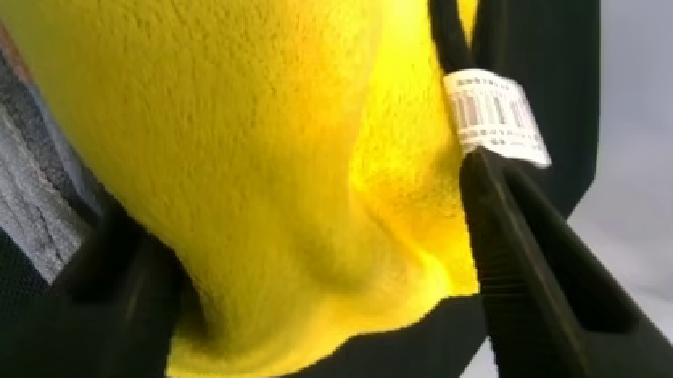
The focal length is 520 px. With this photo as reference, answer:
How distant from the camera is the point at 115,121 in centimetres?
8.1

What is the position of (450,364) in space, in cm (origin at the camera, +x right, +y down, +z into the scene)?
(7.8, 12.3, 37.5)

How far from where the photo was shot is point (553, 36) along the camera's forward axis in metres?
0.435

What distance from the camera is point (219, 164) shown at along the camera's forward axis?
0.290ft

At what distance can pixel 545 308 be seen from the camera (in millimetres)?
87

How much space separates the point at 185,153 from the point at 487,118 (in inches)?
2.96

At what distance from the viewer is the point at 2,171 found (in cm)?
12.1

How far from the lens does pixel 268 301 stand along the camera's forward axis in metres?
0.105

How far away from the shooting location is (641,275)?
2.180 ft

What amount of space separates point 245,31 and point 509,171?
63 mm

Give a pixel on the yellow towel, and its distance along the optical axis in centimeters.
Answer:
(245, 71), 8.6 centimeters

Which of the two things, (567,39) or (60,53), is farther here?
(567,39)

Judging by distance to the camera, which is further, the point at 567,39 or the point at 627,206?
the point at 627,206

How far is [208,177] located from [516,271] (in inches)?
2.21

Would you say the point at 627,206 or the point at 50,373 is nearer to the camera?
the point at 50,373

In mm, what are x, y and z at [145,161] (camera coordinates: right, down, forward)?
(-32, -5, 84)

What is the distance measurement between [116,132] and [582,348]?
0.079 meters

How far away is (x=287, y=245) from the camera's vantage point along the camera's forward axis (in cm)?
10.4
